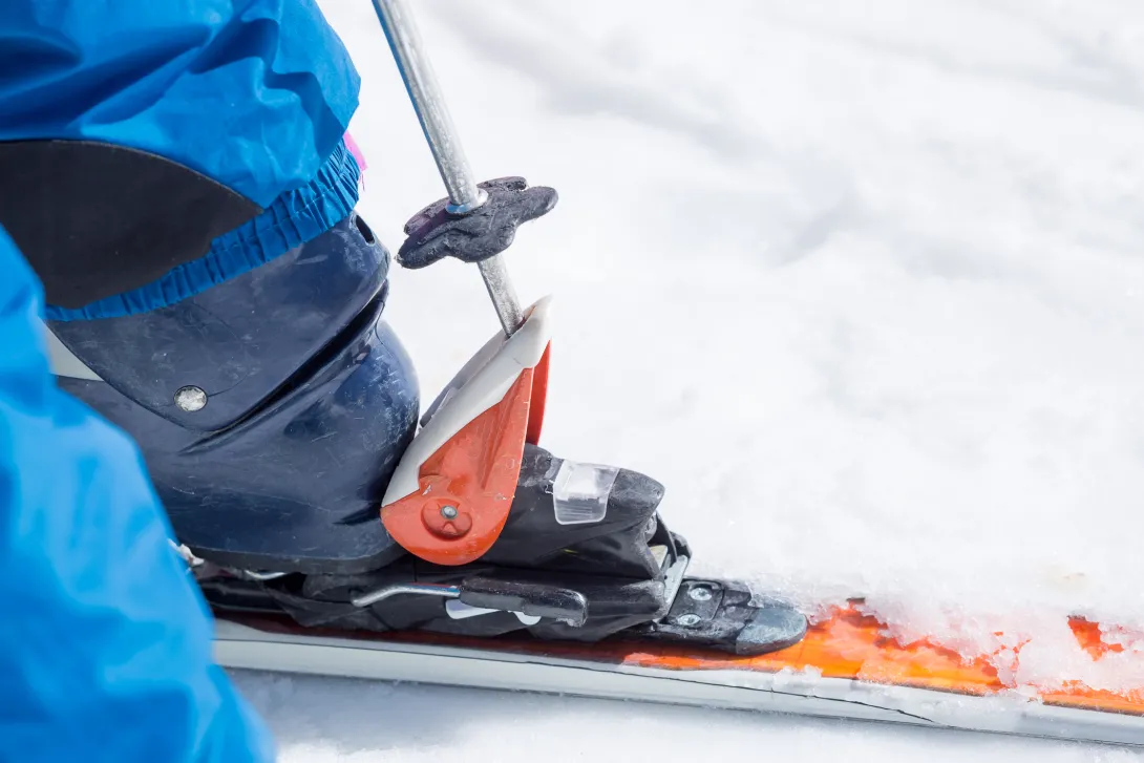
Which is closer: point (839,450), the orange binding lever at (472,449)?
the orange binding lever at (472,449)

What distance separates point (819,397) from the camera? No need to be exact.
approx. 727 millimeters

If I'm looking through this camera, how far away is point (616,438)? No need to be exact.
approx. 708 millimeters

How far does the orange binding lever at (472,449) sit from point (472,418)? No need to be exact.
approx. 13 millimeters

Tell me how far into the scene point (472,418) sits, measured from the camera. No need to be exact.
approx. 550 millimeters

